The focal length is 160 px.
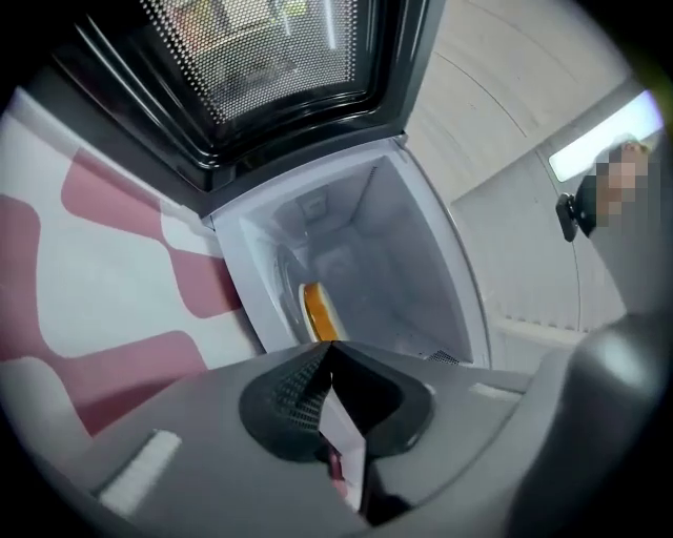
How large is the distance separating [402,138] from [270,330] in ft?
0.833

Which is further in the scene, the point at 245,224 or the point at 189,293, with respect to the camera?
the point at 245,224

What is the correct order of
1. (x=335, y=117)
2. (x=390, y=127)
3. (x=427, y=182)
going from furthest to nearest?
1. (x=427, y=182)
2. (x=390, y=127)
3. (x=335, y=117)

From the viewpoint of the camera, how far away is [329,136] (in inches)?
4.65

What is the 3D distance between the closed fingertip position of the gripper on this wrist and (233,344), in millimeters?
105

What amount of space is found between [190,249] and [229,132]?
0.109m

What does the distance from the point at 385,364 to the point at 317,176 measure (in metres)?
0.167

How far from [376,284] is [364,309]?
0.075m

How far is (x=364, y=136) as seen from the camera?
132 mm

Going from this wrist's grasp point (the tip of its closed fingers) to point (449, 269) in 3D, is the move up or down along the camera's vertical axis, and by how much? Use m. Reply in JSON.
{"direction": "up", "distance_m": 0.048}

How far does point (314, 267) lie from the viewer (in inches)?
15.73

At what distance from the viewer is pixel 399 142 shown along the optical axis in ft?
0.494

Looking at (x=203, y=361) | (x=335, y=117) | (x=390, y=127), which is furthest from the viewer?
(x=390, y=127)

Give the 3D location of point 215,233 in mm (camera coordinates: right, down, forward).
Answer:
(-134, -35, 152)

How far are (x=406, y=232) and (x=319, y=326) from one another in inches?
6.31

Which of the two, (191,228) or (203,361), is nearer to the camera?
(203,361)

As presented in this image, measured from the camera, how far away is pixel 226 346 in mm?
114

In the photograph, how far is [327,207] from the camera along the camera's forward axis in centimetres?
30.3

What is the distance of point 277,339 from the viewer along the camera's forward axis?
144 millimetres

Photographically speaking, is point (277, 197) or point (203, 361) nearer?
point (203, 361)

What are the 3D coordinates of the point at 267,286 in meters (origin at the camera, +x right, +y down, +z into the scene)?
(-0.067, 0.022, 0.152)

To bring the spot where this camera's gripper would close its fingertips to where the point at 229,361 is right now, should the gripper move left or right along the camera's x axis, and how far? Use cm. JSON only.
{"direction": "left", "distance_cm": 9.7}

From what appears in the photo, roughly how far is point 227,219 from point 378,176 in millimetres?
185

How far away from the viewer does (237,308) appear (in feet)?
0.511

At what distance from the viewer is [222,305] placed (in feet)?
0.443

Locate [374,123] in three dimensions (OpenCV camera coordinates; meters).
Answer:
(0.038, -0.136, 0.120)

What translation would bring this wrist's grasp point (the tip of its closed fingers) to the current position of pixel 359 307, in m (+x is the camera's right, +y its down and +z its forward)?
(0.056, 0.059, 0.298)
